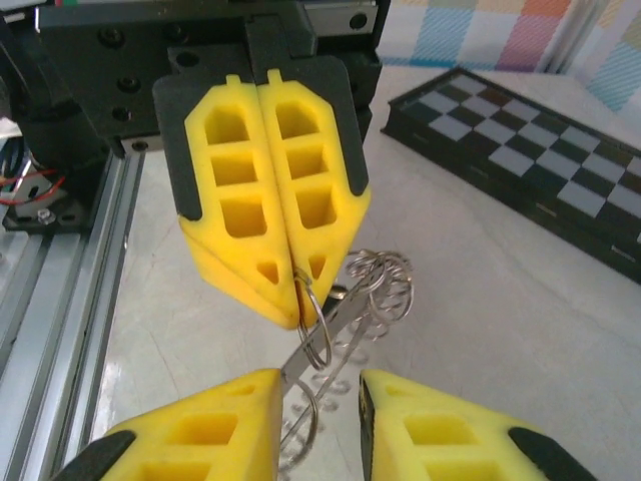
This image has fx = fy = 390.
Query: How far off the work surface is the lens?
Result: It's 27.9cm up.
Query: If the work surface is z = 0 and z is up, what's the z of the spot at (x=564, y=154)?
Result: It's 4.1cm up.
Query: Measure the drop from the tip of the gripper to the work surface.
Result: I'd estimate 18.7cm.
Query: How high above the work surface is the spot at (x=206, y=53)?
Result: It's 22.8cm up.
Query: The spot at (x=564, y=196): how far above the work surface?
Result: Its height is 4.1cm.
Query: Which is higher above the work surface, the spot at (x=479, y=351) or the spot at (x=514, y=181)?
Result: It's the spot at (x=514, y=181).
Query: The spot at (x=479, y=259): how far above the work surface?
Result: It's 0.0cm up.
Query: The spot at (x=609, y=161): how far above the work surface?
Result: Its height is 4.0cm.
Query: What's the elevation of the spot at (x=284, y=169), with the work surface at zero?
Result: It's 21.5cm up.
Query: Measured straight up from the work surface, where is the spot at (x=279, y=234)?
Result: Its height is 20.5cm.
